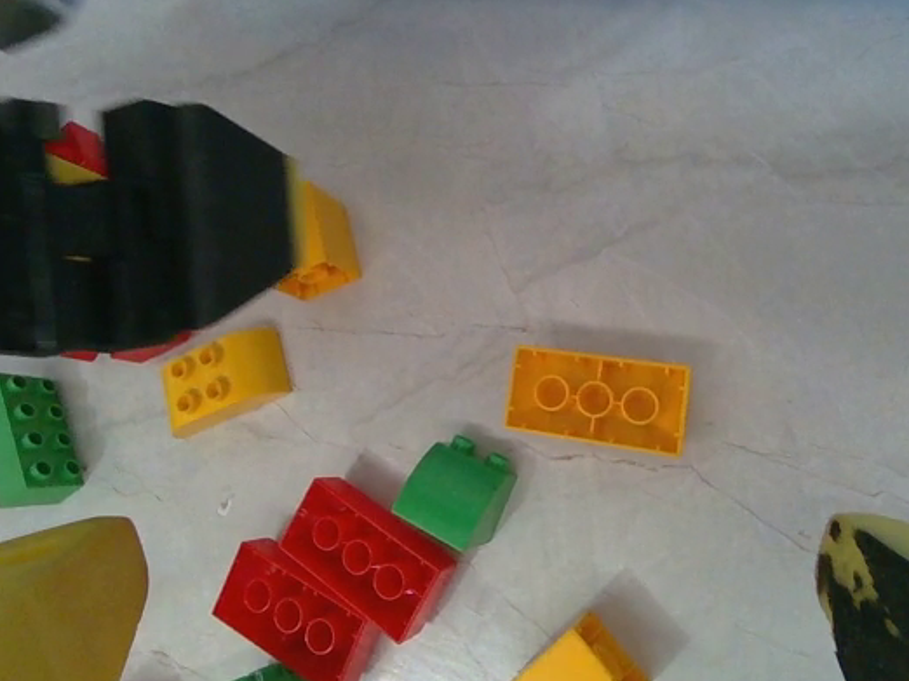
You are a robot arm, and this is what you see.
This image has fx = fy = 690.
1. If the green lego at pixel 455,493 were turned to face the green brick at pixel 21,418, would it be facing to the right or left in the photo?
left
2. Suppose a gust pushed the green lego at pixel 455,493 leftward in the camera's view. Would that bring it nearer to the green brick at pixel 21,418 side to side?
yes
